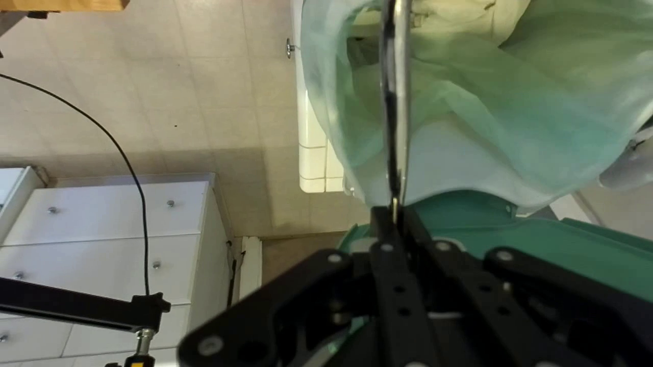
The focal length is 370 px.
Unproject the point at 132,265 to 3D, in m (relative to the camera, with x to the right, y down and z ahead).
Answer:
(-0.765, 0.308, 1.458)

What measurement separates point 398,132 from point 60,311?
1.253 ft

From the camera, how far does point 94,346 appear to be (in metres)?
1.245

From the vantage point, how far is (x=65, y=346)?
124.2cm

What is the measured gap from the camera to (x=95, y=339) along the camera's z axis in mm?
1264

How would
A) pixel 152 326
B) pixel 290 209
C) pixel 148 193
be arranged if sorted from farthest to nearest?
pixel 290 209 → pixel 148 193 → pixel 152 326

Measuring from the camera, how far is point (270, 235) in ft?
7.845

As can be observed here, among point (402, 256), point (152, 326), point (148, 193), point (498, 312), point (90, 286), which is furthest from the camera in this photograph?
point (148, 193)

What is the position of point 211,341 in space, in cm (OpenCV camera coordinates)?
(-2.7, 3.6, 8.6)

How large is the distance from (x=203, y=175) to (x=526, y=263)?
1904 millimetres

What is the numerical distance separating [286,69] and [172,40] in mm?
438

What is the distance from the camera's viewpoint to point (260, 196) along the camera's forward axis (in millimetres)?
2099

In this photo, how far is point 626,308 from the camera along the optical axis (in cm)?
9.5

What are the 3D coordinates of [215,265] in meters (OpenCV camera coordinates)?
(-0.539, 0.375, 1.764)

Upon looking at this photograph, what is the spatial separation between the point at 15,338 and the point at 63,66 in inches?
38.64

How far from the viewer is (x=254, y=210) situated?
2.183 metres

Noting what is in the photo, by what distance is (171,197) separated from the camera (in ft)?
5.610

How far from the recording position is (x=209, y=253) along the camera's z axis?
66.07 inches

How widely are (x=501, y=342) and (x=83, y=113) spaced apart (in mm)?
1867

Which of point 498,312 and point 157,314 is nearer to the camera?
point 498,312

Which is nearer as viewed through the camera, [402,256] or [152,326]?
[402,256]

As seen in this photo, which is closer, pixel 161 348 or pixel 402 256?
pixel 402 256

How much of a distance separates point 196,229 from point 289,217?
750mm
